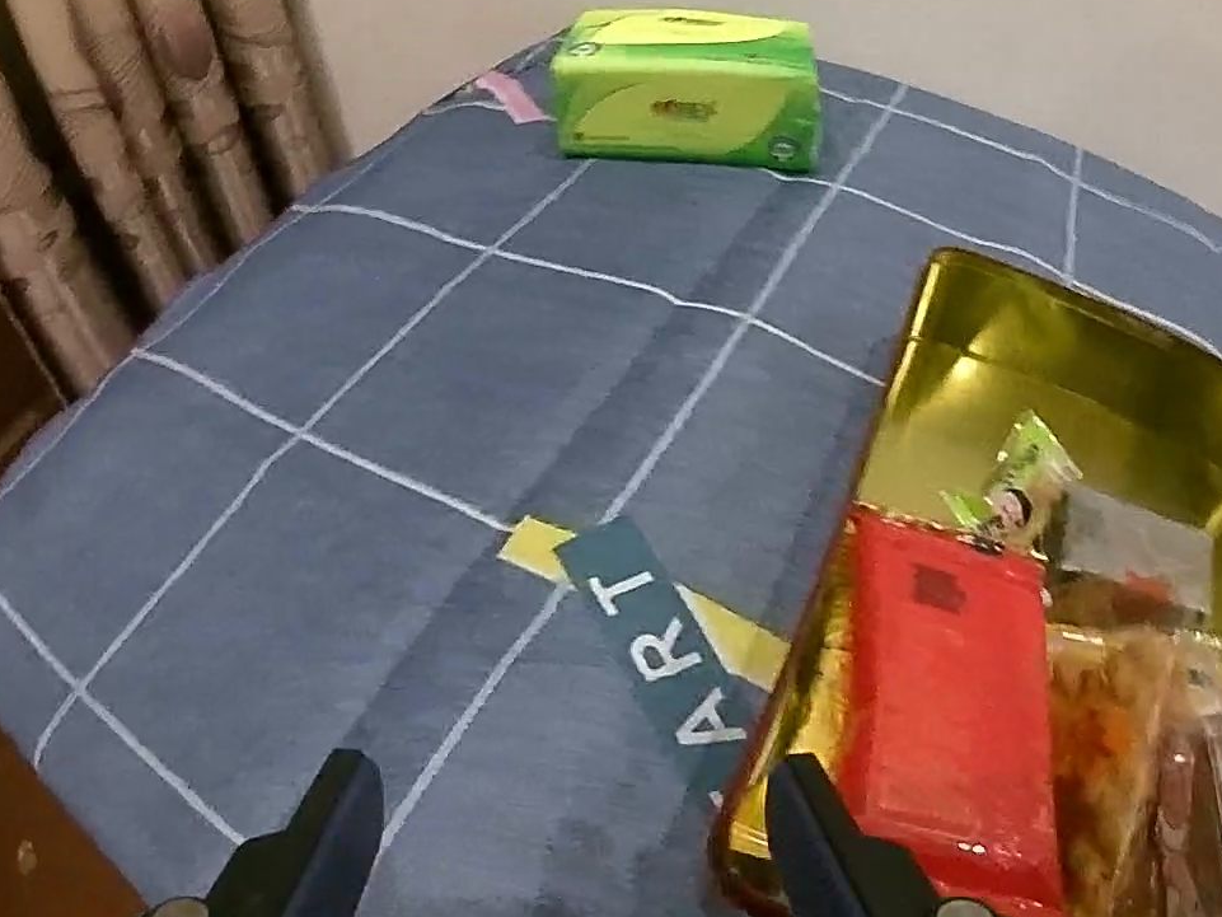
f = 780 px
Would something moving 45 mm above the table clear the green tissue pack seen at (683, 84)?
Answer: No
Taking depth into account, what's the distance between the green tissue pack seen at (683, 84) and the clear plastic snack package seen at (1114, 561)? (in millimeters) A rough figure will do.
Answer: 290
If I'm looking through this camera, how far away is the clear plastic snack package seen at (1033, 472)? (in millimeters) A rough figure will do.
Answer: 233
